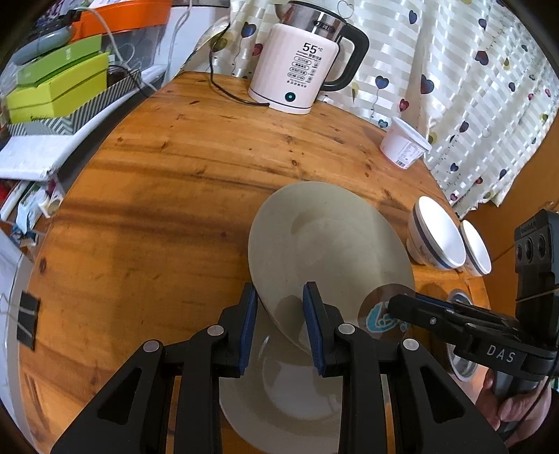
Give the depth of pixel (x=432, y=123) relative to the camera. Answer: The scene depth at pixel (x=432, y=123) is 473 millimetres.
Guess how far pixel (x=316, y=138) is from the lens. Answer: The camera is separated from pixel (x=316, y=138) by 354 millimetres.
Find the depth of pixel (x=364, y=286). Answer: From the viewpoint of this photo, pixel (x=364, y=286) is 157 millimetres away.
Between pixel (x=326, y=247) and pixel (x=338, y=88), how far is it? Answer: Pixel (x=338, y=88) and pixel (x=326, y=247) are 422 millimetres apart.
